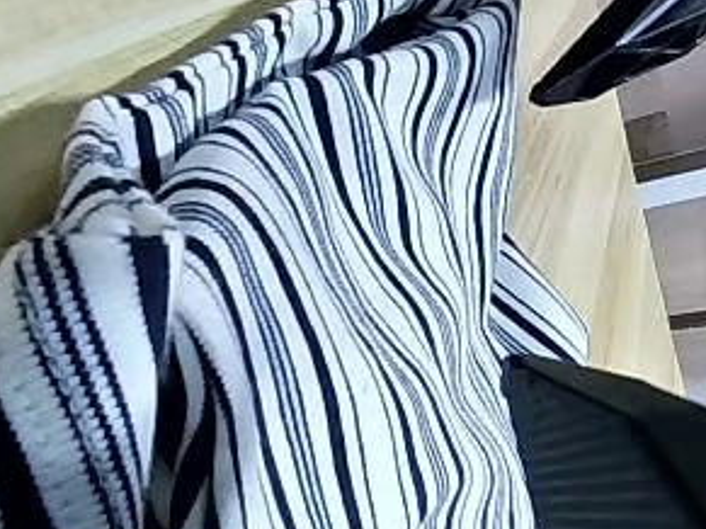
farther from lens, point (x=369, y=107) or the T-shirt @ (x=234, y=430)	Point (x=369, y=107).
lens-to-point (x=188, y=370) distance	10.4 centimeters.
camera-to-point (x=134, y=185) distance	10.8 centimeters.
distance between point (x=188, y=370) and the T-shirt @ (x=234, y=430)	1.2 centimeters.
point (x=423, y=66) minus point (x=226, y=149) depth	6.7 centimeters.
closest to lens, point (x=207, y=76) or point (x=139, y=219)	Point (x=139, y=219).
direct distance point (x=207, y=76)–point (x=423, y=66)	7.8 centimeters.
